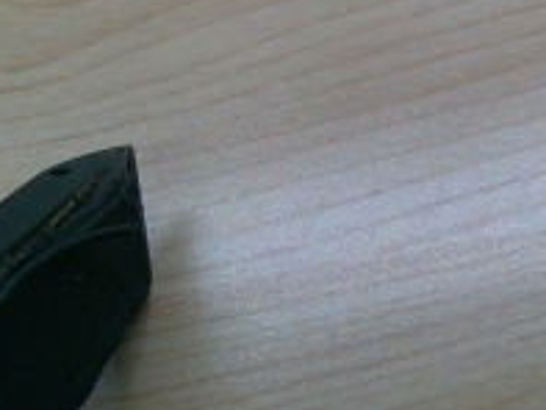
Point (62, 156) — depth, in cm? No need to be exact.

11

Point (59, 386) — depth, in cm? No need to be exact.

7

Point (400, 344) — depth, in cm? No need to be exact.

9

